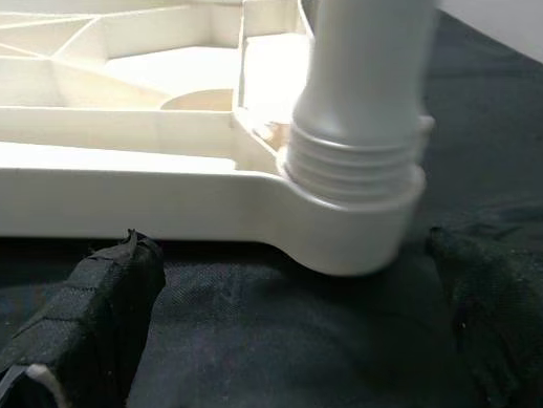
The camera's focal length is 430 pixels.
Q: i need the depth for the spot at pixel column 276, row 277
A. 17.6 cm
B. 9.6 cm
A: A
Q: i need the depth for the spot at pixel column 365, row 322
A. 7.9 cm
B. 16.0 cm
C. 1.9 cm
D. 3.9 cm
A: B
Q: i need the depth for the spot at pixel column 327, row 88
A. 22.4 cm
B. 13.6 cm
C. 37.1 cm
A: B
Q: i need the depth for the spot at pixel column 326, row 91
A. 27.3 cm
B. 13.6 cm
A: B
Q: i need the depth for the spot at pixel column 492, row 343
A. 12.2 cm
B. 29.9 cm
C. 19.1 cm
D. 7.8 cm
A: D
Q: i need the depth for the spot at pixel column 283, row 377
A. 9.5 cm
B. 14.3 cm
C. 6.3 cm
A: B
